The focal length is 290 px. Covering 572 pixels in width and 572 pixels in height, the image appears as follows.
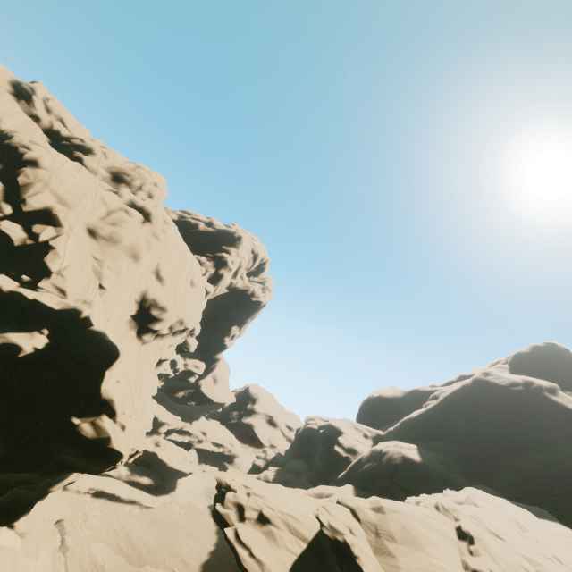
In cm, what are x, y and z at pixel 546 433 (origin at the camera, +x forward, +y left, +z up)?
(3872, -3527, -1990)

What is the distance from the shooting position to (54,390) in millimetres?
13656

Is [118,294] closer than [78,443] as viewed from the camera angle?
No

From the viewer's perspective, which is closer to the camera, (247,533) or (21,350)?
(21,350)

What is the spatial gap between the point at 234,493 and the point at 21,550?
23690 mm

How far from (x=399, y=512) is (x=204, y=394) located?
5298 cm

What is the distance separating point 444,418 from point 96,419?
5077 centimetres

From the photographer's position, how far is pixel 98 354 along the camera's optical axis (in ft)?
46.9

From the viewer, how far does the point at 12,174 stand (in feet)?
68.7

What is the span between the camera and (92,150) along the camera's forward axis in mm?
34031

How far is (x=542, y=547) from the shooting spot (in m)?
18.1

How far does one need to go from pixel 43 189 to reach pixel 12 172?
283cm

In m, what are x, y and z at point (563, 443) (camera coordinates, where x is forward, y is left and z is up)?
(36.72, -35.63, -20.25)

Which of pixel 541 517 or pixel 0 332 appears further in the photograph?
pixel 541 517

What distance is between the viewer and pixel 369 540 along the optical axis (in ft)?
50.3

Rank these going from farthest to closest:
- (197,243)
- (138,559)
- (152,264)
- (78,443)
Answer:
1. (197,243)
2. (138,559)
3. (152,264)
4. (78,443)

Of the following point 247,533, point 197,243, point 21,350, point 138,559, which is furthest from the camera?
point 197,243

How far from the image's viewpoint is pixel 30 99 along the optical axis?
33.7 metres

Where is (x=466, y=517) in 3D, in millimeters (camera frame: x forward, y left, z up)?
(17312, -10956, -14039)

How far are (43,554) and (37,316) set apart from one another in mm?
28775

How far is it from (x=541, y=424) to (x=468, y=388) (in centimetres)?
988

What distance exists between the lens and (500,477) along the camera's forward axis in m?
35.7

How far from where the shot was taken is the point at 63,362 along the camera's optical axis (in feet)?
46.1
